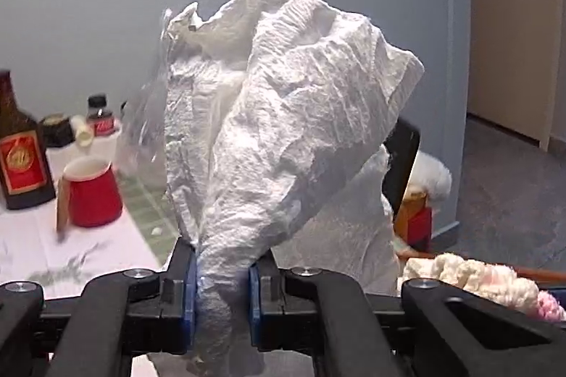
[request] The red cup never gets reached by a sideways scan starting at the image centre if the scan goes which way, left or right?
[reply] right
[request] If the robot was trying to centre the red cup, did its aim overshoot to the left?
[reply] no
